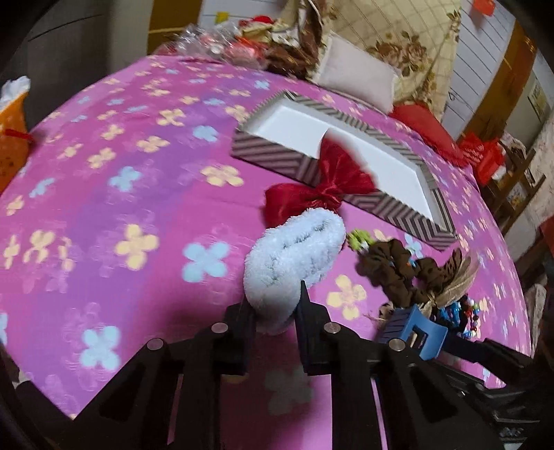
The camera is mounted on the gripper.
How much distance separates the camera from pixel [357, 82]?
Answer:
about 72.5 centimetres
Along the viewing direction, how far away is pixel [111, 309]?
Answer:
about 11.3 centimetres
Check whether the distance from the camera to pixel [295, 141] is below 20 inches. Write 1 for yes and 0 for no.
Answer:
1
